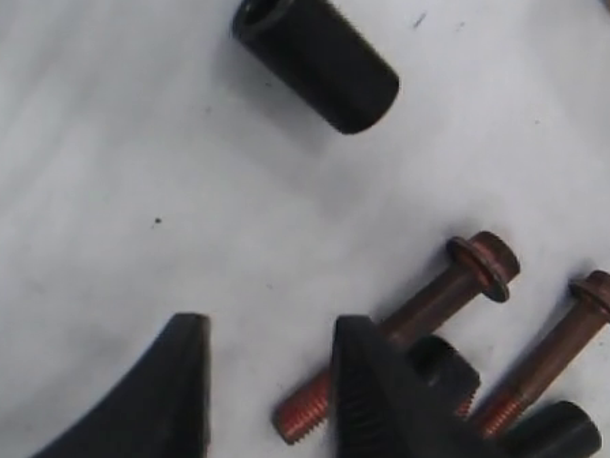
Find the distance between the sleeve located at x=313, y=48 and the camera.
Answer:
approximately 121 mm
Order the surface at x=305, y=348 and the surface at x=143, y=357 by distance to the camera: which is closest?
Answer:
the surface at x=143, y=357
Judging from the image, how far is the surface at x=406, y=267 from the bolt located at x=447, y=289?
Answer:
approximately 12 mm
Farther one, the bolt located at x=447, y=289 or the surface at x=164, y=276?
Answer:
the bolt located at x=447, y=289
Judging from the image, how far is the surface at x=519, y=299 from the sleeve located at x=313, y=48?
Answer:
approximately 119 mm
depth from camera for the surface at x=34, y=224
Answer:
approximately 127 mm
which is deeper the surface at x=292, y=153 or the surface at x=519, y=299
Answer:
the surface at x=519, y=299
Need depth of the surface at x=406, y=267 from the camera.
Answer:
approximately 181 mm
